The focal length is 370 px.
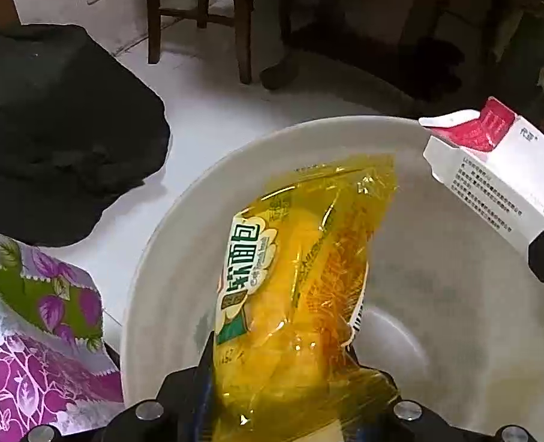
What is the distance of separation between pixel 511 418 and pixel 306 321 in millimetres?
217

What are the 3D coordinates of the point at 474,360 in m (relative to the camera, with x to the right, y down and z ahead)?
(0.164, 0.111, 0.249)

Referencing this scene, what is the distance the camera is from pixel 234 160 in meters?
0.17

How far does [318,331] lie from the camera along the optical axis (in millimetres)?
90

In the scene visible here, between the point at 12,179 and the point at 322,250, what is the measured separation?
0.84 metres

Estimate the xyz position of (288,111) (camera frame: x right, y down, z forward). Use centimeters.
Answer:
(4.9, -32.7, 107.1)

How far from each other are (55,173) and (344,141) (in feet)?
2.56

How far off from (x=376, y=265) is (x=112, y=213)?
0.73m

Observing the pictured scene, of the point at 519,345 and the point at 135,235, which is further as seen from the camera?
the point at 135,235

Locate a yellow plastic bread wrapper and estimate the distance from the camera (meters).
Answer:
(298, 294), 0.095 meters

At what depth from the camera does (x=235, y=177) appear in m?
0.18

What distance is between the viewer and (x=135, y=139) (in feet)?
3.01

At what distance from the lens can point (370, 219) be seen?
0.11 metres

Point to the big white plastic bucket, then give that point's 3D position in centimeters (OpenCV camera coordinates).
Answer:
(534,382), at (17.7, 10.5, 18.3)

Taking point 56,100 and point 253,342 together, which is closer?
point 253,342

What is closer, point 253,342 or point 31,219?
point 253,342

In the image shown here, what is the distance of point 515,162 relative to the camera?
0.12 meters

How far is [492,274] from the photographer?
22.5 centimetres

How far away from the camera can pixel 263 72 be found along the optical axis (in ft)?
3.63
